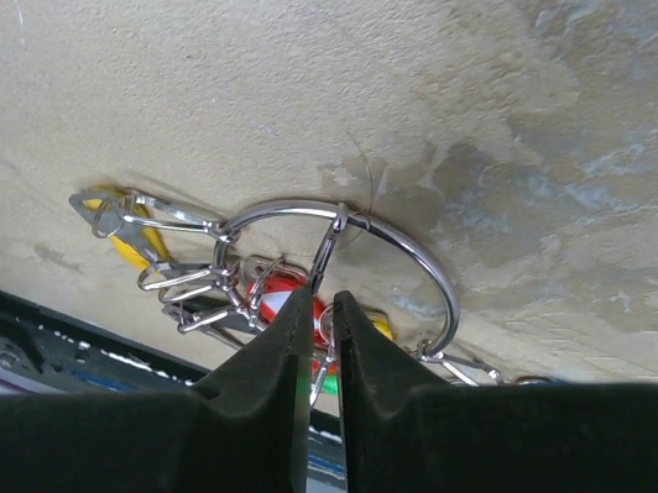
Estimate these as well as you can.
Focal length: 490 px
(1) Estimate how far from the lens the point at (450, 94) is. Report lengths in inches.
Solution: 3.9 in
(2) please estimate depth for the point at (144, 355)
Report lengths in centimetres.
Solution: 29.5 cm
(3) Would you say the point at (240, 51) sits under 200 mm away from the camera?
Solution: yes
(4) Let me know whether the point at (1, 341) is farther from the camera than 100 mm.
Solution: yes
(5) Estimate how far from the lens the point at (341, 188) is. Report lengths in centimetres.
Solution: 12.9 cm
